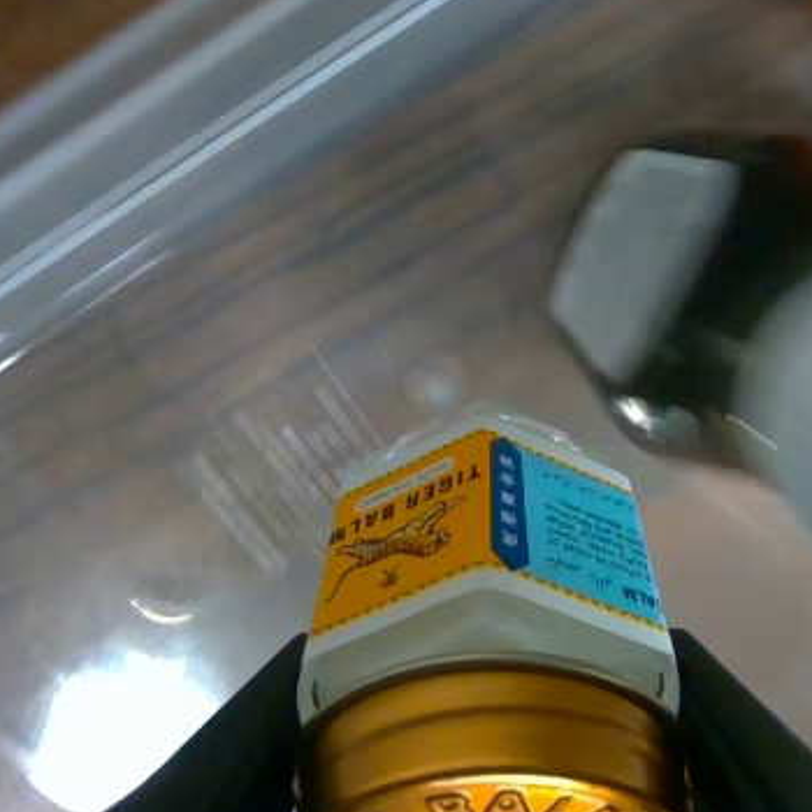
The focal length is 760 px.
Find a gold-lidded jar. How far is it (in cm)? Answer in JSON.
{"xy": [506, 738], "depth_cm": 6.2}
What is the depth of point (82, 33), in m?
0.144
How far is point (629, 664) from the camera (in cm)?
7.2
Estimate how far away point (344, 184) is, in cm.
15.9
